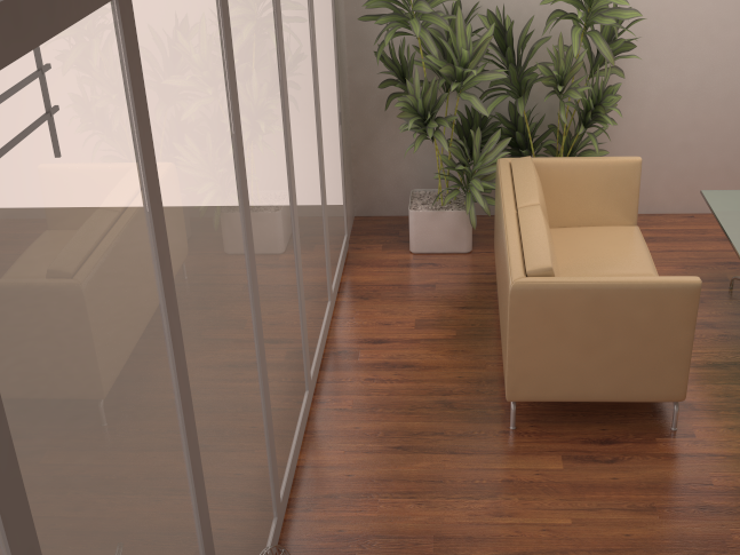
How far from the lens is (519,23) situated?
691 cm

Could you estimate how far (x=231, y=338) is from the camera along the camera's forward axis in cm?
340

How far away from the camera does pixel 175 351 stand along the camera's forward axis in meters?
2.70

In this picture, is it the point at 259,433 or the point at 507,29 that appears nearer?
the point at 259,433

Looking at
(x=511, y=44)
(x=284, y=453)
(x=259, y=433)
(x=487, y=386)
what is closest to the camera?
(x=259, y=433)

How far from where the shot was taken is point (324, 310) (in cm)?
577

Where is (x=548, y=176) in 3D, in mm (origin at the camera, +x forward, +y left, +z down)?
(6124, -1074, -601)

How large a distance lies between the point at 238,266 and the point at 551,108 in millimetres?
4152

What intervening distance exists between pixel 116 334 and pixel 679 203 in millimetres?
5851

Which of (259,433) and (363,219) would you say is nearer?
(259,433)

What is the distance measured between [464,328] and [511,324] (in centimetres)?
124

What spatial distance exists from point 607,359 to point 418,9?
8.34 ft

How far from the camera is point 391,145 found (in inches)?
289

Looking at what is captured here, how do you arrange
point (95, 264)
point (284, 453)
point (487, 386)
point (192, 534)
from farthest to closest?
point (487, 386) → point (284, 453) → point (192, 534) → point (95, 264)

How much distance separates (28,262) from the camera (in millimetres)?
1806

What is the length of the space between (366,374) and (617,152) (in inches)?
113

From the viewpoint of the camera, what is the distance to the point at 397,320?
6.02 m

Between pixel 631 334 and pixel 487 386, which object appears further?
pixel 487 386

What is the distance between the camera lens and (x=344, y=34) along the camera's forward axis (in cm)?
700

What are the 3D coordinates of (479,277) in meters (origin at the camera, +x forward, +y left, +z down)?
(6.53, -0.71, 0.00)

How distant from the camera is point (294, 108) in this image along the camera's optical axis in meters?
4.79

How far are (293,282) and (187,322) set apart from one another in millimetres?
1860

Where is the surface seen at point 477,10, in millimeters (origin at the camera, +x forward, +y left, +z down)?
(6896, -721, -1772)
